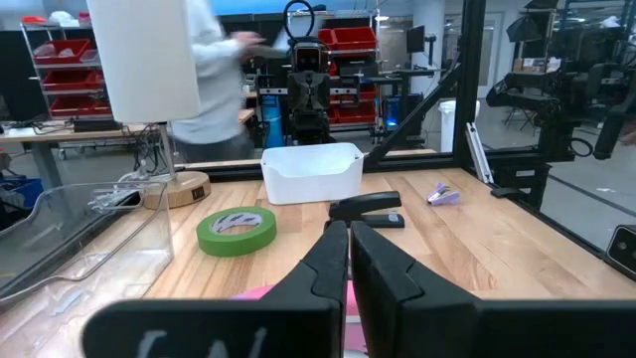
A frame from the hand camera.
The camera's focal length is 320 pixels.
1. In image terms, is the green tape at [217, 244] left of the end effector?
yes
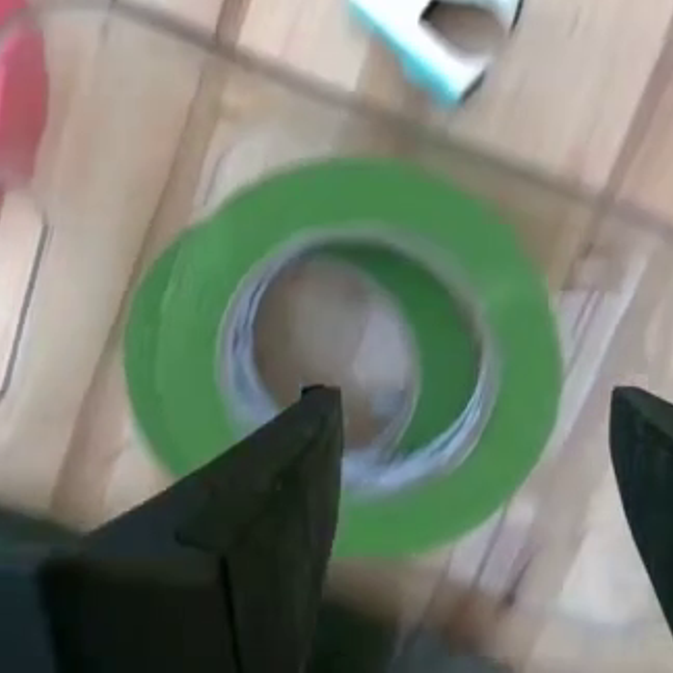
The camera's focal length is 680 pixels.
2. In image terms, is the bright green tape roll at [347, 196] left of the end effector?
yes
